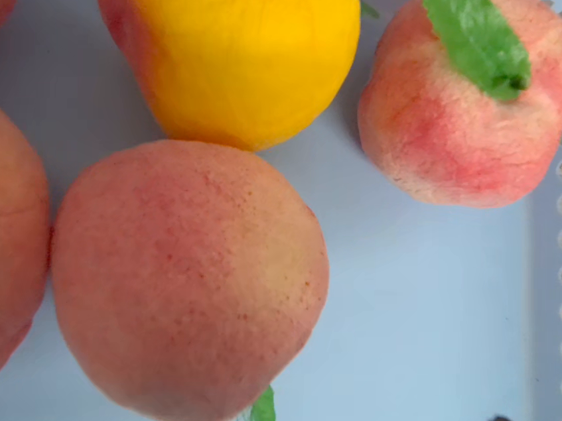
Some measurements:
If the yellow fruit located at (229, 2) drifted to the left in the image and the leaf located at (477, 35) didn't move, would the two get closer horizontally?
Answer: No
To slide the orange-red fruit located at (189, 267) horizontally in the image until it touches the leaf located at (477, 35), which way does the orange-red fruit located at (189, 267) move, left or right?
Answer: Right
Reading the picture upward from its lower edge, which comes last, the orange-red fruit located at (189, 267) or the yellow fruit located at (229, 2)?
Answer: The yellow fruit
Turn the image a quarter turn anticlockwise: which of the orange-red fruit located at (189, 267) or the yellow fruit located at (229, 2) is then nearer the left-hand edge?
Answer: The yellow fruit
